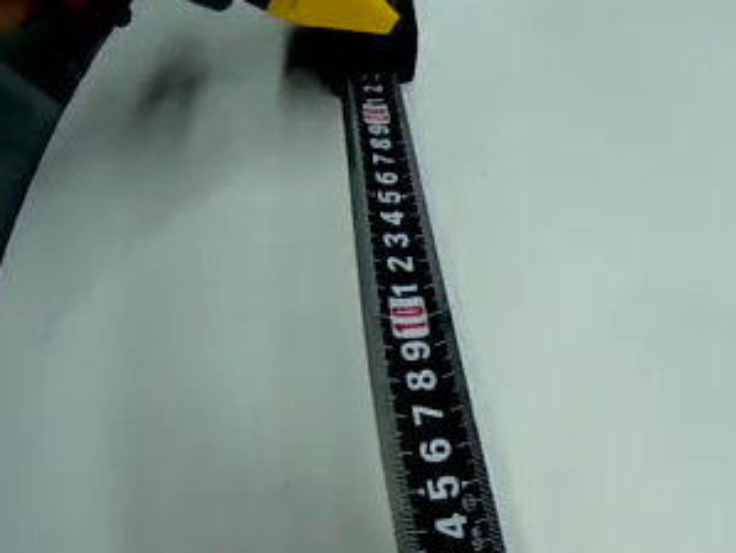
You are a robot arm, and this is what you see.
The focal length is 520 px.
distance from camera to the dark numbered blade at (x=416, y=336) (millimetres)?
Estimated at 144 millimetres.
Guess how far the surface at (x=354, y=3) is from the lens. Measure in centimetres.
19 centimetres or so.
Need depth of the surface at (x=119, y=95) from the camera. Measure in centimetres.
The camera is 30 centimetres from the surface at (x=119, y=95).
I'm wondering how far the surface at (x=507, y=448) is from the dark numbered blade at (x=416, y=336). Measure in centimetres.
Around 4 centimetres.
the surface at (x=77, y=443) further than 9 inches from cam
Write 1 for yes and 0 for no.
0
